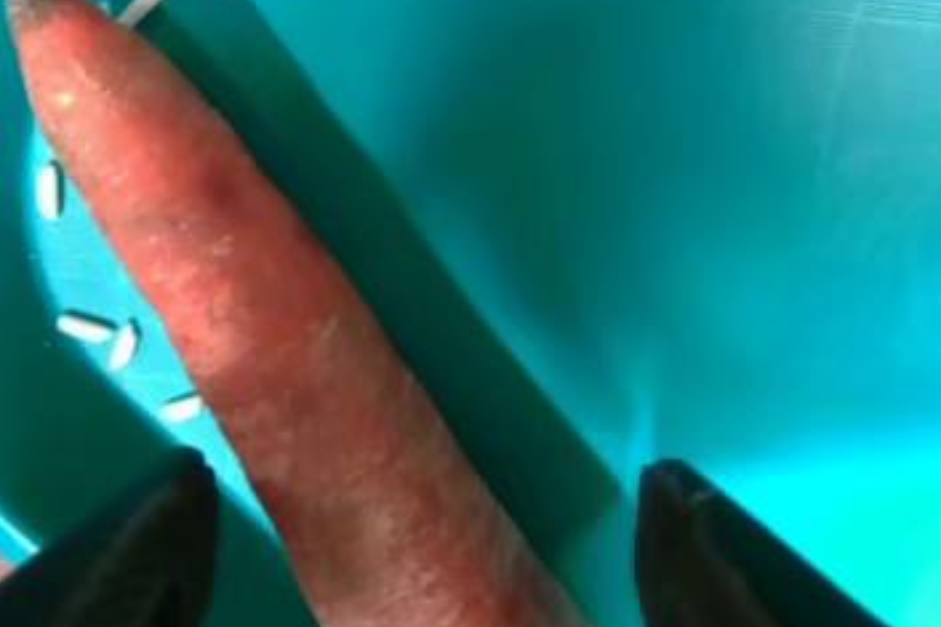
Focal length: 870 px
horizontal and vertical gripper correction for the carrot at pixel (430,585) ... 0.0 in right and 0.1 in down.
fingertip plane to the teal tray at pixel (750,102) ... 0.5 in.
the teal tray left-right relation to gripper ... Right.
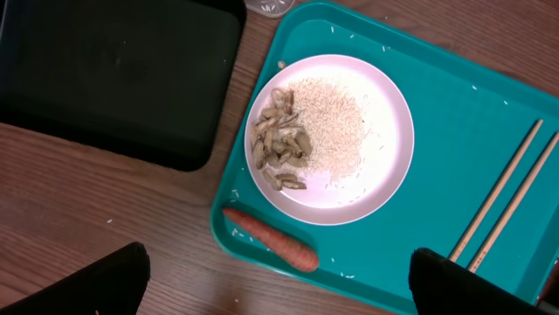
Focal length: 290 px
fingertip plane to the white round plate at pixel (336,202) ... 8.2 in.
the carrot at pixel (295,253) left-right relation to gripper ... Right.
